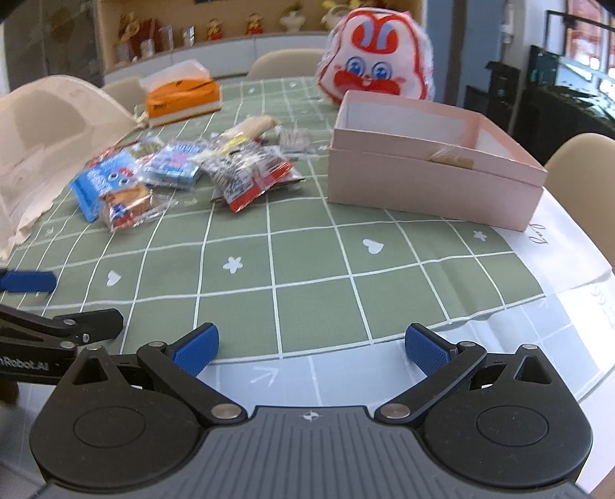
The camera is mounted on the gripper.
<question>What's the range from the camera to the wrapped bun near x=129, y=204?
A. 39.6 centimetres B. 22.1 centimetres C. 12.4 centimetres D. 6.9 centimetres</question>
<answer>B</answer>
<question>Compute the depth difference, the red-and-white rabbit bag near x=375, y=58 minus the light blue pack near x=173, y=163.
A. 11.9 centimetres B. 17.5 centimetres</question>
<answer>A</answer>
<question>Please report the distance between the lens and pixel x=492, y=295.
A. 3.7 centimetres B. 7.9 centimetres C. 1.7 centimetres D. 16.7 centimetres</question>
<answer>D</answer>
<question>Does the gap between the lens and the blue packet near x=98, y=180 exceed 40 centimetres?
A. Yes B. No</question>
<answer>B</answer>
